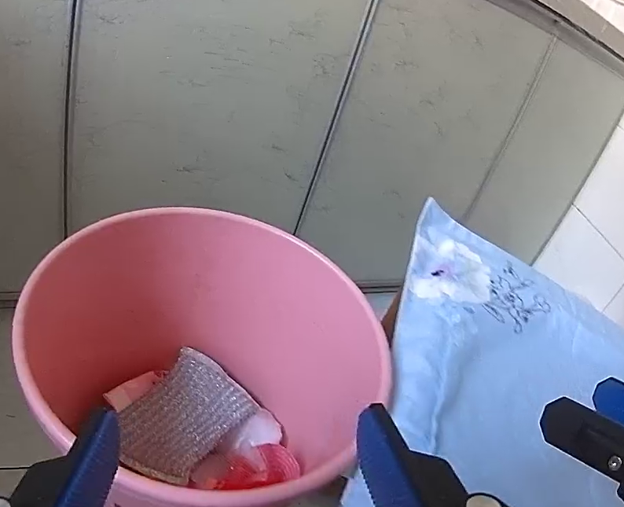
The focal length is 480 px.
Between the cabinets at (x=214, y=73) and the spot at pixel (x=427, y=293), how far is it in centimeters? A rough figure will do. Don't use digits. forty-two centimetres
Estimate depth: the silvery scrubber at (x=178, y=411). Use centimeters. A rough figure will do. Don't use digits. thirty-six centimetres
Which is nearer to us in this shot, the cabinets at (x=214, y=73) or the pink bucket at (x=203, y=303)? the pink bucket
Please identify which of the table at (x=504, y=468) and the pink bin at (x=167, y=270) is nearest the camera. the table
